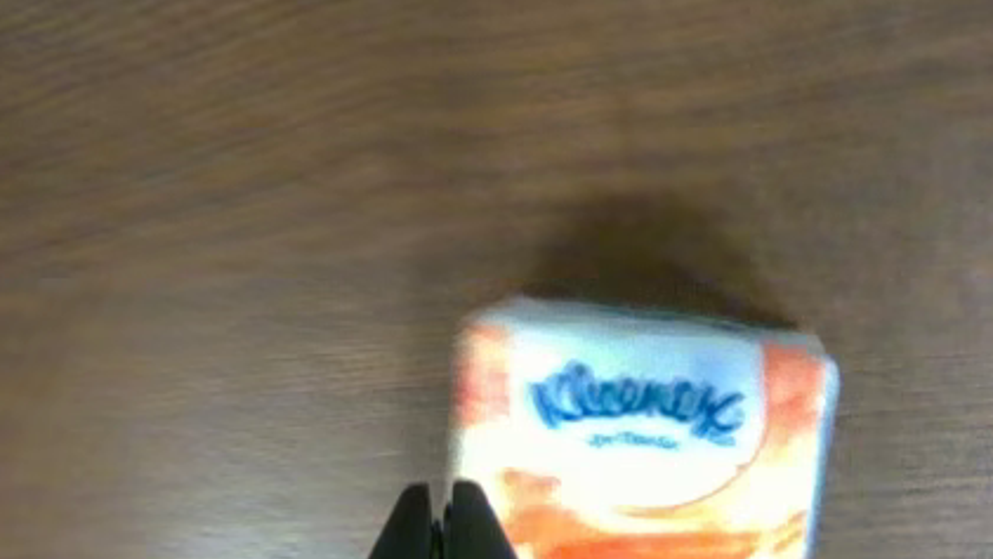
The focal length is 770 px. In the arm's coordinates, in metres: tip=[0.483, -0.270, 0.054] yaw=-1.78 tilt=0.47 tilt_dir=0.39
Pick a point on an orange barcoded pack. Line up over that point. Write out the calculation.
Orange barcoded pack: pixel (645, 416)
Spot straight below the gripper: (484, 461)
Error right in the picture ≈ 0.024 m
Error up in the picture ≈ 0.009 m
Picture right, in the arm's axes = (cos(yaw), sin(yaw)) = (cos(-1.78), sin(-1.78)) = (-0.208, -0.978)
Picture up, in the arm's axes = (-sin(yaw), cos(yaw)) = (0.978, -0.208)
Move = error right * picture right + error up * picture up = 0.024 * (-0.208, -0.978) + 0.009 * (0.978, -0.208) = (0.004, -0.025) m
Goal = tip + move = (0.483, -0.270) + (0.004, -0.025) = (0.487, -0.295) m
Distance to move = sqrt(0.004^2 + (-0.025)^2) = 0.025 m
Already lined up (within 0.02 m)? 0.025 >= 0.02, so no
